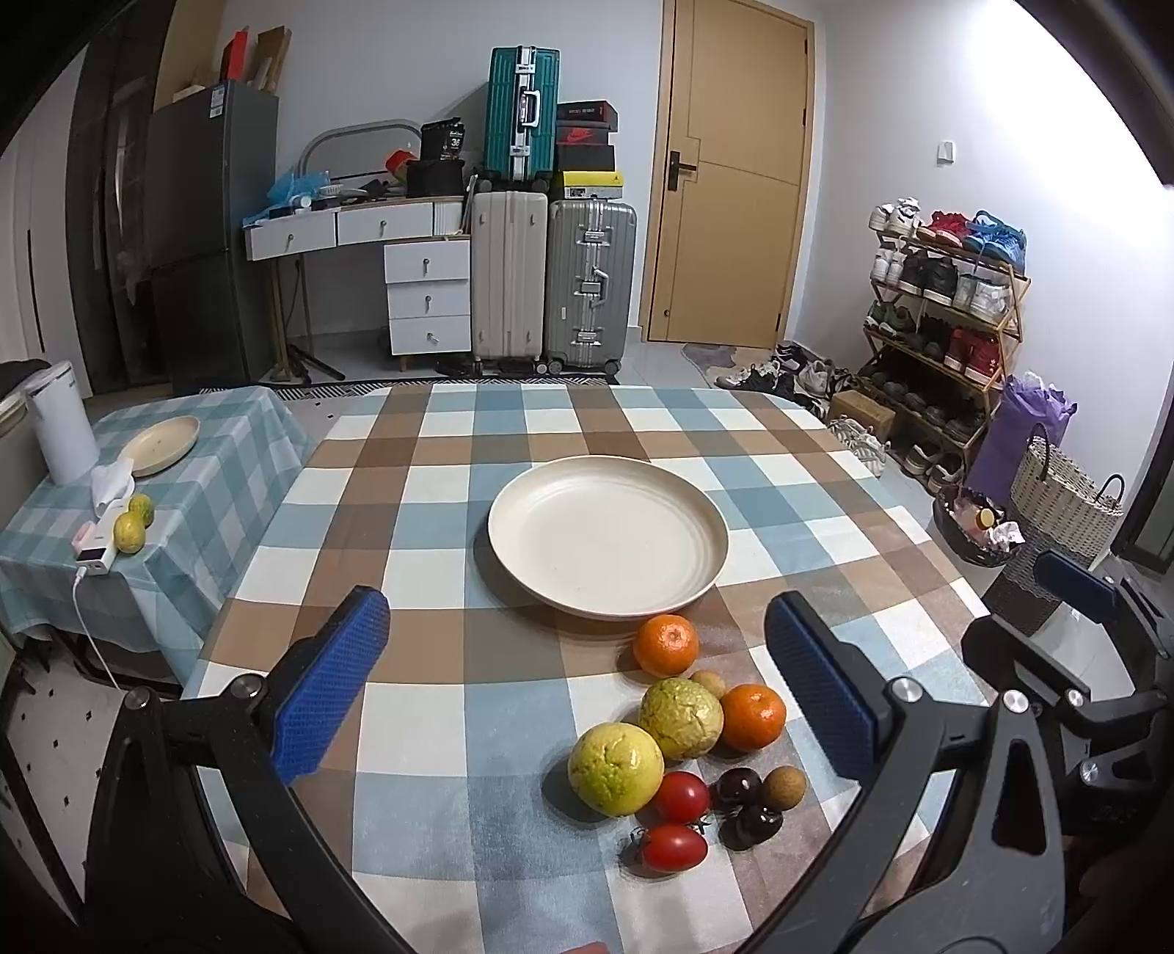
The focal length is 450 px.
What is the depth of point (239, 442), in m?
0.660
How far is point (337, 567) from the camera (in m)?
0.324
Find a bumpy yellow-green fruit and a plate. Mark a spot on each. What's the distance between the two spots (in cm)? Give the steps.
Bumpy yellow-green fruit: pixel (617, 763), depth ~ 17.6 cm
Plate: pixel (605, 538), depth ~ 37.7 cm
Difference across the image ~ 7.6 cm
Depth difference = 37.7 - 17.6 = 20.1 cm
Total distance = sqrt(difference across the image**2 + depth difference**2) = sqrt(7.6**2 + 20.1**2) = 21.5 cm
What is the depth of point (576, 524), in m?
0.390
